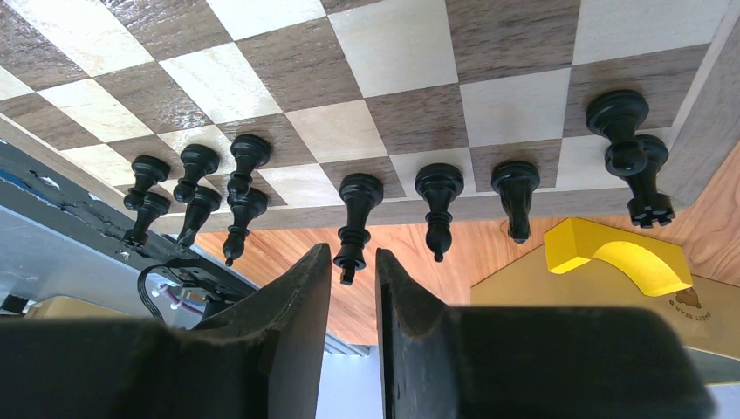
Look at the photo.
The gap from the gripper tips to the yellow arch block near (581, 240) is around 13.4 cm.
